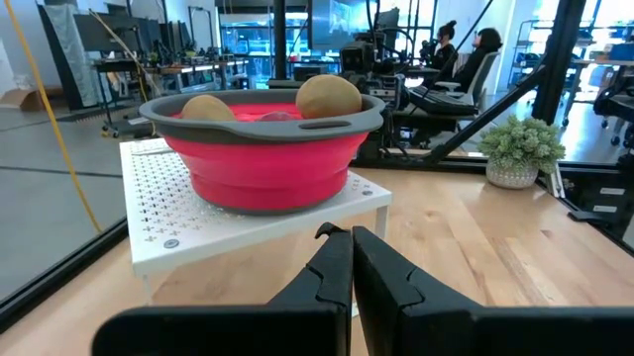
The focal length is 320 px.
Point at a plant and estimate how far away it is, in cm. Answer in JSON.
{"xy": [520, 144], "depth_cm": 59.6}
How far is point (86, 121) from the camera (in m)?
4.99
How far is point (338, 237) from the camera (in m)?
0.10
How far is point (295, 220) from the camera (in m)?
0.25
